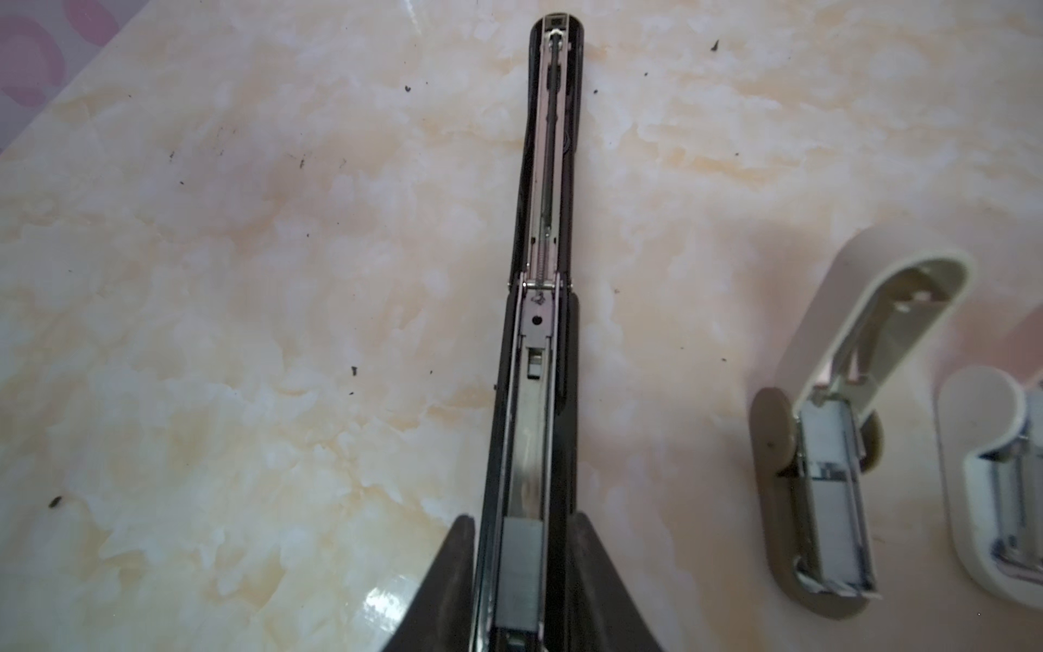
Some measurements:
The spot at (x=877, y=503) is 0.0 centimeters above the table.
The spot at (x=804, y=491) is 1.7 centimeters above the table.
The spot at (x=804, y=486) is 1.7 centimeters above the table.
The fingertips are 4.9 centimeters off the table.
